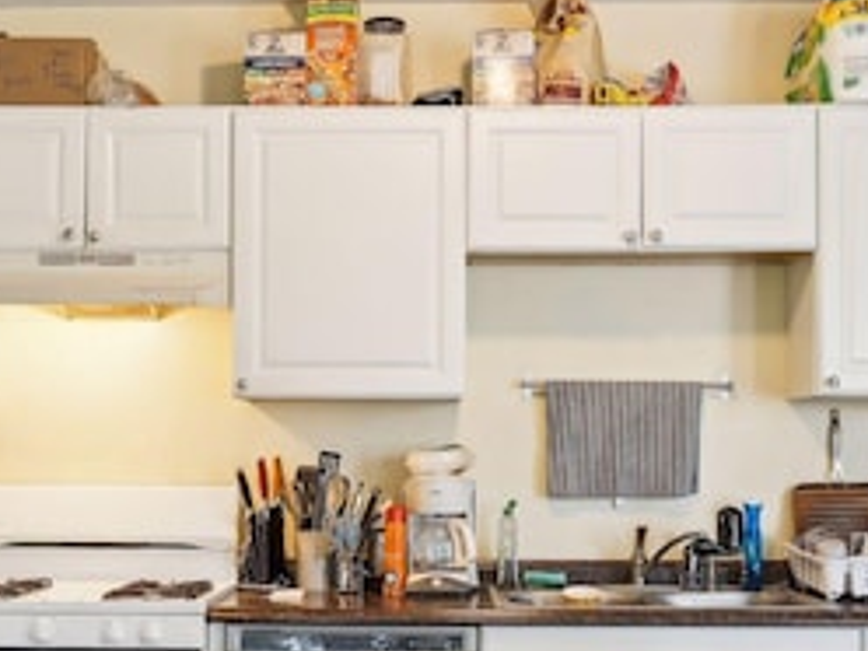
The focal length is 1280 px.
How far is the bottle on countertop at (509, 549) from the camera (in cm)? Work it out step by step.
Opposite edges: (508, 499), (511, 590)
True size ≈ 25.4 cm
Size in the image = √((511 - 508)² + (590 - 499)²) = 91 px
Depth = focal length · true size / size in the image = 1280 · 25.4 / 91 = 357.3 cm
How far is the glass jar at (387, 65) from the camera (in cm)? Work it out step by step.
Opposite edges: (382, 15), (386, 105)
True size ≈ 23.6 cm
Size in the image = √((386 - 382)² + (105 - 15)²) = 90 px
Depth = focal length · true size / size in the image = 1280 · 23.6 / 90 = 335.6 cm
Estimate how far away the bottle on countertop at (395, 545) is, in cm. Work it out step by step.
Opposite edges: (395, 501), (395, 601)
True size ≈ 25.4 cm
Size in the image = 601 - 501 = 100 px
Depth = focal length · true size / size in the image = 1280 · 25.4 / 100 = 325.1 cm
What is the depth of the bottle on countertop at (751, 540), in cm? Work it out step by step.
Opposite edges: (752, 500), (751, 590)
True size ≈ 24.8 cm
Size in the image = √((752 - 751)² + (590 - 500)²) = 90 px
Depth = focal length · true size / size in the image = 1280 · 24.8 / 90 = 352.7 cm
